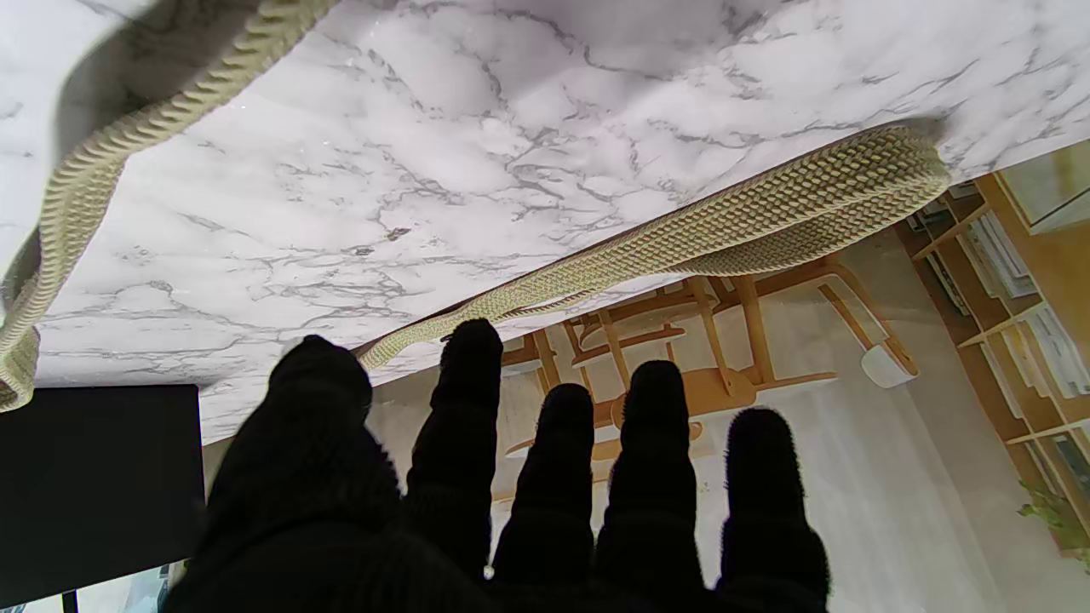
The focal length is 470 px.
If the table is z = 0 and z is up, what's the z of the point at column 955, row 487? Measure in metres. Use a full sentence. Measured up from the table, the point at column 955, row 487 is at 0.260 metres.
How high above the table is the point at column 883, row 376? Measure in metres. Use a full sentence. Measured up from the table, the point at column 883, row 376 is at 0.132 metres.
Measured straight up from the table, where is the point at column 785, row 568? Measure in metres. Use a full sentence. The point at column 785, row 568 is 0.151 metres above the table.
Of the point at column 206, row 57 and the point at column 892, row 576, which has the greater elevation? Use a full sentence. The one that's higher is the point at column 892, row 576.
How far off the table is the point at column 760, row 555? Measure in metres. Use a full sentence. Measured up from the table, the point at column 760, row 555 is at 0.148 metres.
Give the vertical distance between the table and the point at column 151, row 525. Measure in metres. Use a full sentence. The point at column 151, row 525 is 0.113 metres above the table.
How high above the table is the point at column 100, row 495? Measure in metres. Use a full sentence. Measured up from the table, the point at column 100, row 495 is at 0.084 metres.
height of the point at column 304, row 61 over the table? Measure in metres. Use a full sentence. The point at column 304, row 61 is 0.000 metres above the table.
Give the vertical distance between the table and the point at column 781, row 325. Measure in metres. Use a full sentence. Measured up from the table, the point at column 781, row 325 is at 0.045 metres.
